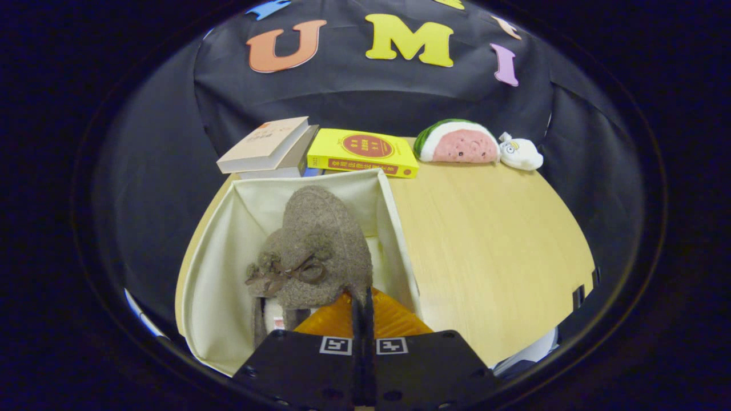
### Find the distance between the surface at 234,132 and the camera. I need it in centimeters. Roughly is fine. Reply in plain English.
Roughly 60cm.

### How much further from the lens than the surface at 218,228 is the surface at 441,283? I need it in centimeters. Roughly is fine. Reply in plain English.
My estimate is 10cm.

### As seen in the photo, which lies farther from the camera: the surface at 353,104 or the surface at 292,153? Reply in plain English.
It would be the surface at 353,104.

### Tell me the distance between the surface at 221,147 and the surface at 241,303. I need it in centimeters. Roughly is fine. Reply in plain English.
Somewhere around 90cm.

